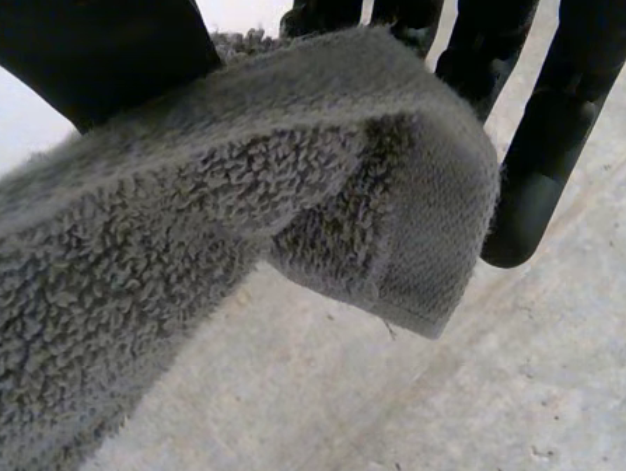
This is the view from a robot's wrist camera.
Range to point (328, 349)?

The distance from the camera to point (328, 349) is 0.767 m.

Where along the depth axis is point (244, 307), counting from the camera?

The estimated depth of point (244, 307) from the camera is 0.826 m.

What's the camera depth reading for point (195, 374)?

In camera coordinates, point (195, 374) has a depth of 0.804 m.

